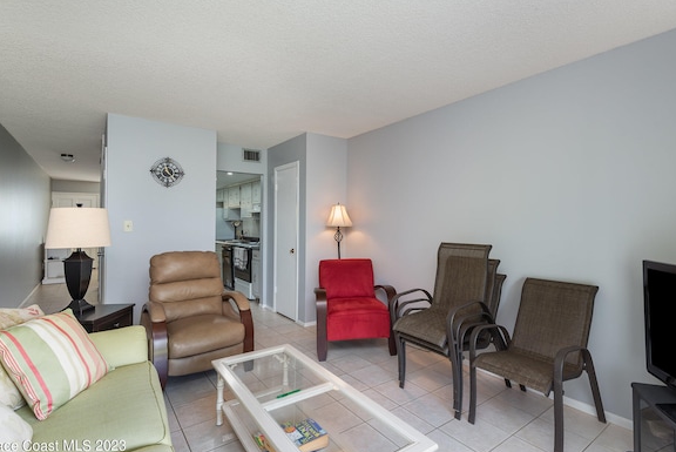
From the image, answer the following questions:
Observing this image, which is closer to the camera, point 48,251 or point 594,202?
point 594,202

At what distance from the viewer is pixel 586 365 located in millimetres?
1973

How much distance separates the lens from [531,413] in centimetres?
221

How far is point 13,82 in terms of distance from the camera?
2.73 meters

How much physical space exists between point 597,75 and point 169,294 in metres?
3.73

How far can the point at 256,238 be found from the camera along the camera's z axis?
6637mm

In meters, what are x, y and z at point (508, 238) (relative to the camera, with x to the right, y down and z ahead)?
(1.41, 0.10, 2.66)

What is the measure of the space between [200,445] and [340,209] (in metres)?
2.73

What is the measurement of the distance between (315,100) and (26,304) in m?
5.89

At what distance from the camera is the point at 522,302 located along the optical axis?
2364 millimetres

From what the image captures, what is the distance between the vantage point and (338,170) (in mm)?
4365

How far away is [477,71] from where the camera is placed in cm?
241

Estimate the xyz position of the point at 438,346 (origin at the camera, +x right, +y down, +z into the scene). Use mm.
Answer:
(707, 845, 2308)

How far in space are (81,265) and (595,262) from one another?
380 cm

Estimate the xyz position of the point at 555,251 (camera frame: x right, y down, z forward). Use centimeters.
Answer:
(160, 19, 237)

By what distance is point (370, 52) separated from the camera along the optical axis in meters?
2.15

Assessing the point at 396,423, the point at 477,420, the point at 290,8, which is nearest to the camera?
the point at 396,423

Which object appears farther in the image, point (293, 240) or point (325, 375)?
point (293, 240)

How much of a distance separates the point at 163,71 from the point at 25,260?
16.8 feet

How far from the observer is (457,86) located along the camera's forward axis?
2687mm

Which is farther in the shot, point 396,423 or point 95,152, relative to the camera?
point 95,152

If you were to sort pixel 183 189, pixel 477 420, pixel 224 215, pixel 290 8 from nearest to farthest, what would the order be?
1. pixel 290 8
2. pixel 477 420
3. pixel 183 189
4. pixel 224 215

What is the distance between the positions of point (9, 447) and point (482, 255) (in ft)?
8.89
